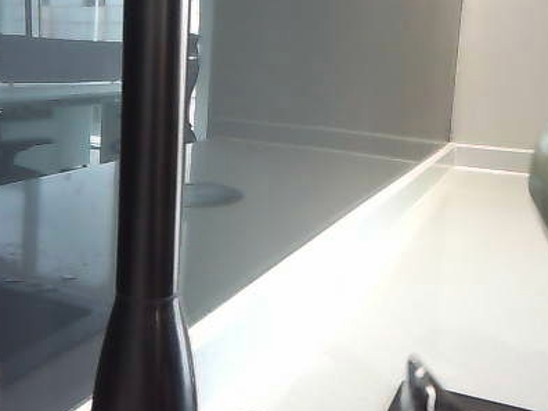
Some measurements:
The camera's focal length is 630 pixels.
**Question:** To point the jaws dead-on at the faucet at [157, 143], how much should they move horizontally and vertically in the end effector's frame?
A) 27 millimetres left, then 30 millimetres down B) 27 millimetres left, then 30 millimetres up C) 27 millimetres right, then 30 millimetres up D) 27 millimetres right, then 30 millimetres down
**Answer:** A

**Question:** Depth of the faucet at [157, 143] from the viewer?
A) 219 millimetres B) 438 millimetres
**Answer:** A

